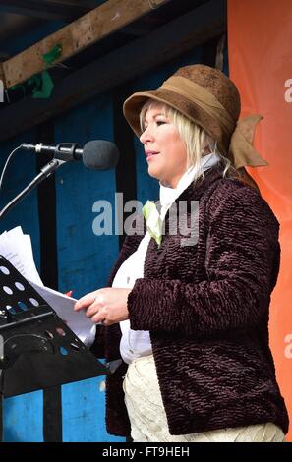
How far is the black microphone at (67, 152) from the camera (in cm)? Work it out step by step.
Edges: (21, 148), (118, 149)
Actual size parallel to the image plane ≈ 26.3 cm
Size in pixels = √((118 − 21)² + (149 − 148)²) = 97 px
Focal length ≈ 1920 px
Distance from the camera = focal length × actual size ÷ size in pixels = 1920 × 26.3 ÷ 97 = 520.6 cm
